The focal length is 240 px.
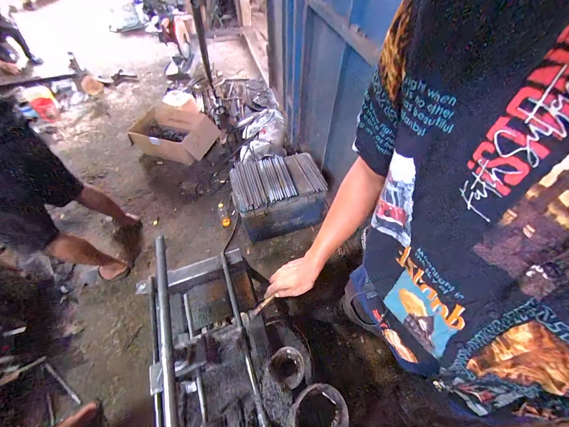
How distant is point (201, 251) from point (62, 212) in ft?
2.543

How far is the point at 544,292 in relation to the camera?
0.621 ft

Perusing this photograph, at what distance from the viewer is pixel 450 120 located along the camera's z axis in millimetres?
206

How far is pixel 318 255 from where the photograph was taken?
0.509m

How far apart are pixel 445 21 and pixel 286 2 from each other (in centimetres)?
131.8

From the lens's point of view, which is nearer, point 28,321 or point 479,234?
point 479,234

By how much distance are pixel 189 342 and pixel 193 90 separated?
105.00 inches

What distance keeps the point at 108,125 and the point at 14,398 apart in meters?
2.166

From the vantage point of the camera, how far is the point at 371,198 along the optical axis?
18.25 inches

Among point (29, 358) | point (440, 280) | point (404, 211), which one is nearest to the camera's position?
point (440, 280)

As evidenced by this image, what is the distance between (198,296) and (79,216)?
3.962ft

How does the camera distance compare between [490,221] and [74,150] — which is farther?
[74,150]

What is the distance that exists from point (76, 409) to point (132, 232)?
953 millimetres

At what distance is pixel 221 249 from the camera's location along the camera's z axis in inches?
63.87

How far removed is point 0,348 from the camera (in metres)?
1.006

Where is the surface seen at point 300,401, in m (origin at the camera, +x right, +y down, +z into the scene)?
(0.037, 0.419, 0.535)

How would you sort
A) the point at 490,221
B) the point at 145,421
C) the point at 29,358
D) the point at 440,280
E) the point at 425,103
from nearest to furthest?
the point at 490,221
the point at 425,103
the point at 440,280
the point at 29,358
the point at 145,421

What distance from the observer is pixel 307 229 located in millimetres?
1591

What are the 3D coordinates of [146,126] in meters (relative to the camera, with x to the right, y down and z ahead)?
(-1.148, -0.727, 1.994)

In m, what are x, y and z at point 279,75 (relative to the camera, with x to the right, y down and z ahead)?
(-0.049, -1.393, 2.416)

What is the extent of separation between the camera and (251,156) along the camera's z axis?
1634mm

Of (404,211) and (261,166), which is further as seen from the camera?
(261,166)

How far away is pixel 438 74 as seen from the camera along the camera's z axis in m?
0.200
